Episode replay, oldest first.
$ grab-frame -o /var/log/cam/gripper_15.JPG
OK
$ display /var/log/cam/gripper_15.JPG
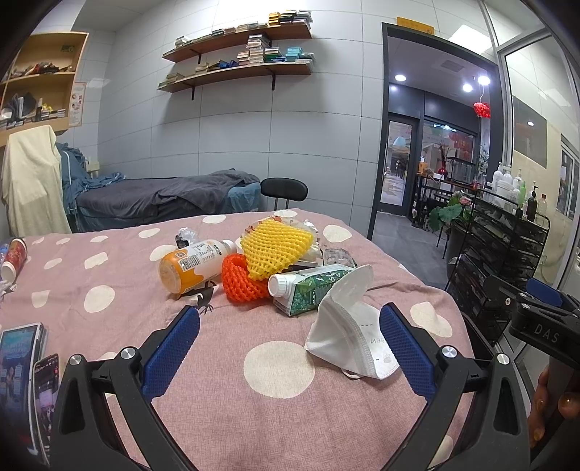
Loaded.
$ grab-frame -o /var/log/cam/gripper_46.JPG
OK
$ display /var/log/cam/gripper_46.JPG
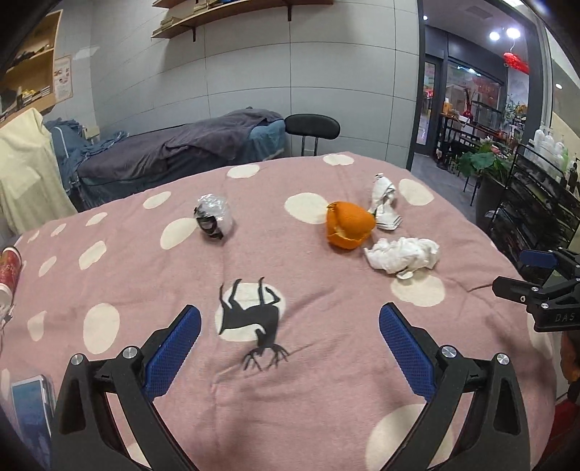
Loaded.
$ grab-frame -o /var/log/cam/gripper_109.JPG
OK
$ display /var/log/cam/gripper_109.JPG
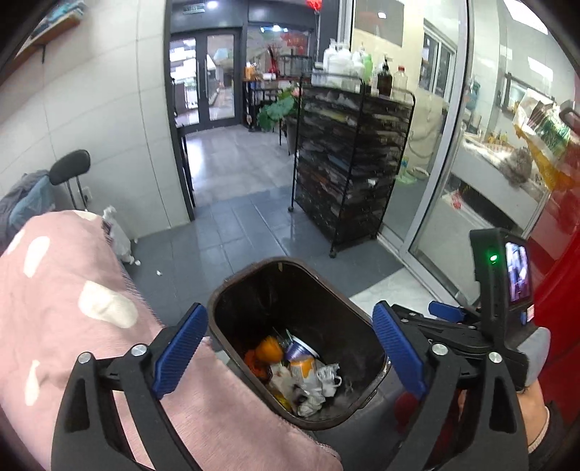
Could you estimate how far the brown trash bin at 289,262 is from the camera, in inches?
around 17.1 inches
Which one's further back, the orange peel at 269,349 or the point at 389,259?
the point at 389,259
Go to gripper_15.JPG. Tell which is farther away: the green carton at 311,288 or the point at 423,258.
the point at 423,258
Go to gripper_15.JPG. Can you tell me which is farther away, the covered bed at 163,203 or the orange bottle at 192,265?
the covered bed
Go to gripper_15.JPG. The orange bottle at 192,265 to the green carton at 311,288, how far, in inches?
around 6.5 inches
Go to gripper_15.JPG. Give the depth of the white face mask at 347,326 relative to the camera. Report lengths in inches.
around 7.0 inches
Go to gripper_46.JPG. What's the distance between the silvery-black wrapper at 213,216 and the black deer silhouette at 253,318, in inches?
around 5.5 inches
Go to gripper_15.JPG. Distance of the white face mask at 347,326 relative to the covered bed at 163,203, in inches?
around 40.1 inches
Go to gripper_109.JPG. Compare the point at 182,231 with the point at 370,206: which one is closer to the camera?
the point at 370,206
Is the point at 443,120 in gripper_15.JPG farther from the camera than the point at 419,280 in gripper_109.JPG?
yes
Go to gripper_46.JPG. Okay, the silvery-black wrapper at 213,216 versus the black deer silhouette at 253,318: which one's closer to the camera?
the black deer silhouette
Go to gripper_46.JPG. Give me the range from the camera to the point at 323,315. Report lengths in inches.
around 7.7 inches
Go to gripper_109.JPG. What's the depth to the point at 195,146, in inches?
around 115.8 inches
